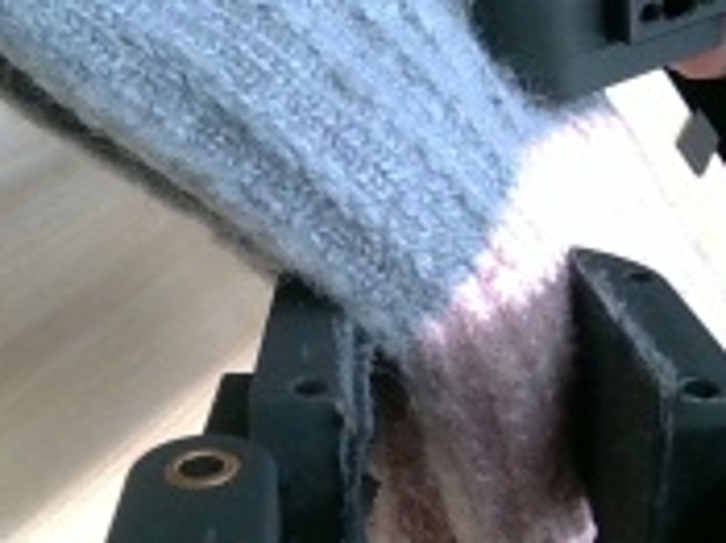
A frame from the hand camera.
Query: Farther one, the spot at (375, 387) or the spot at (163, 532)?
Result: the spot at (375, 387)
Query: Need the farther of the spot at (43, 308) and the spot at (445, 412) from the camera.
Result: the spot at (43, 308)
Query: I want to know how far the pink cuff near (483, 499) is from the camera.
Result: 92 mm
